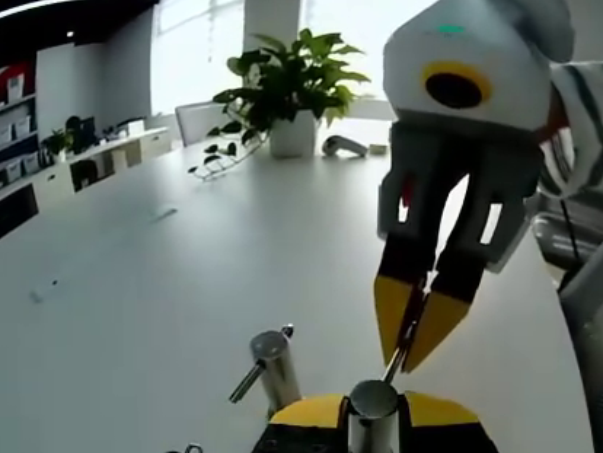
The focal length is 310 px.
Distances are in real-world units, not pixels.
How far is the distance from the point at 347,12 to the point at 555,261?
2.401m

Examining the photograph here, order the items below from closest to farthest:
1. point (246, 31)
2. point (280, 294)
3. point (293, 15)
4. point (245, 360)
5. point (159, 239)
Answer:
1. point (245, 360)
2. point (280, 294)
3. point (159, 239)
4. point (293, 15)
5. point (246, 31)

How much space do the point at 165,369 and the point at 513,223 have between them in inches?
9.79

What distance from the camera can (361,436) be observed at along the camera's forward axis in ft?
0.356

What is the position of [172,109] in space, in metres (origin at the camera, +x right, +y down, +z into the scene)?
(-1.722, -1.509, 3.564)

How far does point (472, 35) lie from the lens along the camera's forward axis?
0.268 feet

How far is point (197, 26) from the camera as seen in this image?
295.8 centimetres

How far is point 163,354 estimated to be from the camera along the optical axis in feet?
0.716

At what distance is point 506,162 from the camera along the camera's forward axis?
0.124 meters

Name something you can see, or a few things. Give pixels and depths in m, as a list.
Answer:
- upright metal pin (373, 417): 0.100 m
- potted plant (289, 86): 0.735 m

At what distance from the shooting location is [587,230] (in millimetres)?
894

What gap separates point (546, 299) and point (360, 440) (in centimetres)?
25.1

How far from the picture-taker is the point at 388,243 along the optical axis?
0.150 metres

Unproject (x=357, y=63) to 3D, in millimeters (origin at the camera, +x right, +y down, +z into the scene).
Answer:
(391, -1355, 2267)

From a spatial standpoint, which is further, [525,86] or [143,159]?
[143,159]

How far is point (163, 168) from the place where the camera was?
0.885 m

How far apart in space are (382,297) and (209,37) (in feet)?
12.242

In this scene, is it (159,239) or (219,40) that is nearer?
(159,239)
